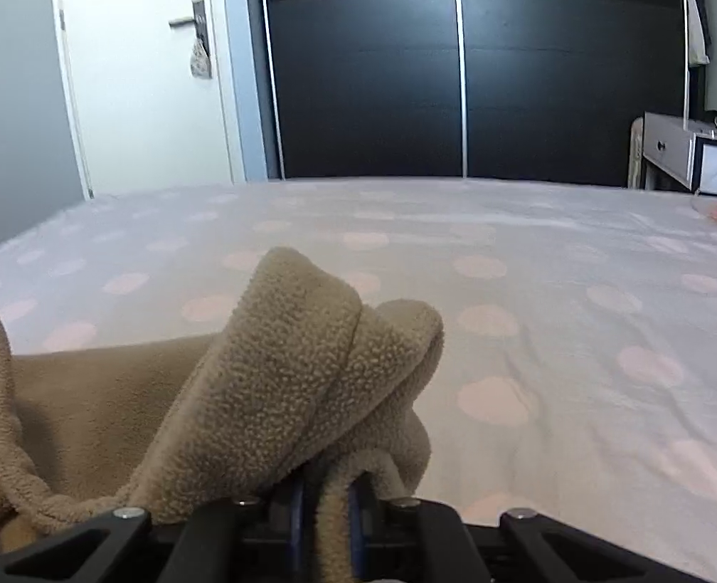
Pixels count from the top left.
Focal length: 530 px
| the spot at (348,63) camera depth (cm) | 186 |
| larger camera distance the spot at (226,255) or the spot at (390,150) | spot at (390,150) |
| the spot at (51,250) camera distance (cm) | 91 |
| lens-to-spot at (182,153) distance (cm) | 201 |
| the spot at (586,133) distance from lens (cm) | 178 |
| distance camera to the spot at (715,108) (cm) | 157 |
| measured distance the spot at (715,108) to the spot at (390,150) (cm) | 128 |
